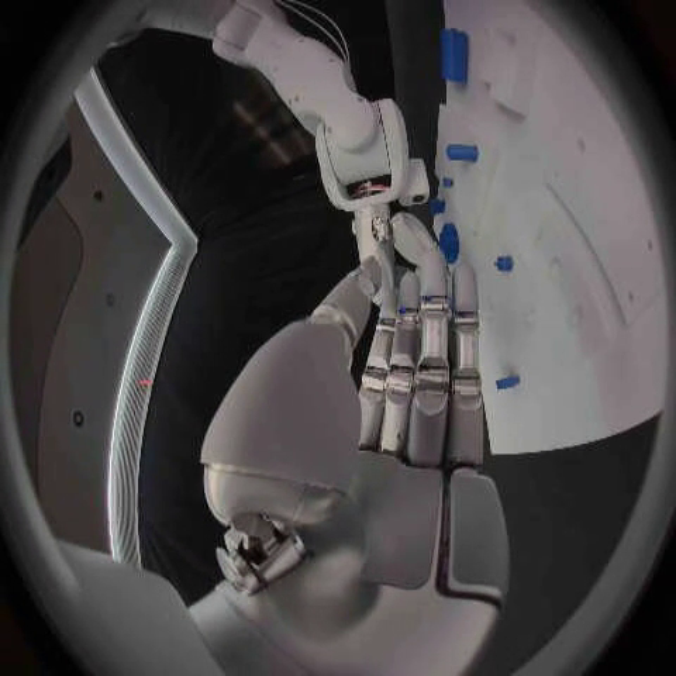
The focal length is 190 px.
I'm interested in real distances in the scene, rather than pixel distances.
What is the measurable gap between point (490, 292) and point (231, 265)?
1.29 m

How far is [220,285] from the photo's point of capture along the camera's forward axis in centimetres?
103.3

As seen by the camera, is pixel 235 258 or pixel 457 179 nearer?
pixel 457 179

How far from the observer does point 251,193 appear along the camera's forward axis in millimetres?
1132

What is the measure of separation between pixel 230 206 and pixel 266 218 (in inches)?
14.31

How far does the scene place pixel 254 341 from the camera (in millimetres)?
825

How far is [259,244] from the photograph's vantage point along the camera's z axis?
1074 mm

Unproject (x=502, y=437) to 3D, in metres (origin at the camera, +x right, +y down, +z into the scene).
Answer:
(0.197, 0.100, 0.175)

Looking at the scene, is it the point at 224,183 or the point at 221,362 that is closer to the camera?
the point at 221,362

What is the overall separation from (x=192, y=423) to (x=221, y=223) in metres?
1.23

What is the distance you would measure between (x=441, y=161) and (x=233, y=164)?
1.32 metres

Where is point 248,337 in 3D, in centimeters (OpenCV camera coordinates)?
(-44.0, 0.3, 84.1)

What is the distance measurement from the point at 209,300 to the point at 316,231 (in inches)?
28.91

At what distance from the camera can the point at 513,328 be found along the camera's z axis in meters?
0.16

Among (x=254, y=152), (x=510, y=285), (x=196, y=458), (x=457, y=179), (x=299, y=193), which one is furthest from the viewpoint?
(x=299, y=193)

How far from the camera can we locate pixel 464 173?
0.18 m

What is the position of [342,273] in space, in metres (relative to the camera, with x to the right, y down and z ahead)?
(0.003, -0.225, 0.843)

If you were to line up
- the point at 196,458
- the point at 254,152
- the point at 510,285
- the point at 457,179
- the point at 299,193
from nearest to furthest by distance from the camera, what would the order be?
the point at 510,285, the point at 457,179, the point at 196,458, the point at 254,152, the point at 299,193

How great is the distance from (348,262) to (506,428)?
805 mm

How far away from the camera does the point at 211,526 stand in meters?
0.54

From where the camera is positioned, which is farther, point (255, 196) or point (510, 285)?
point (255, 196)

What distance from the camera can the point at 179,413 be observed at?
2.491ft

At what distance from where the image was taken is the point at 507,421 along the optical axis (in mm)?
167
